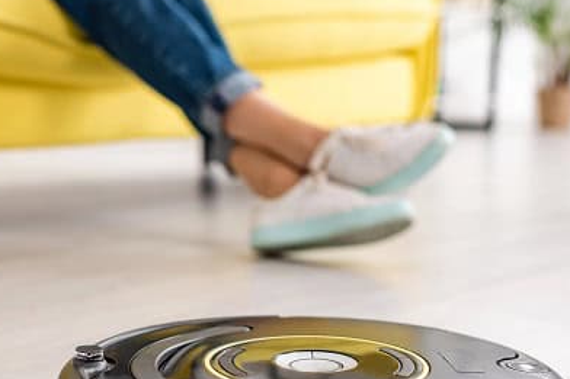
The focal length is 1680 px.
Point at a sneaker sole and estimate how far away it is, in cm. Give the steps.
Pixel: (335, 230)
Opposite edges: (250, 244), (412, 215)
Apparent size = sqrt((412 - 250)^2 + (244 - 215)^2) = 165 px
Actual size: about 19.1 cm
Distance from the camera = focal length * actual size / apparent size = 1680 * 19.1 / 165 = 194.5 cm
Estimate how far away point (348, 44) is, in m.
2.58
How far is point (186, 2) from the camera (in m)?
2.08
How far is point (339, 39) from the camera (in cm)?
255.2
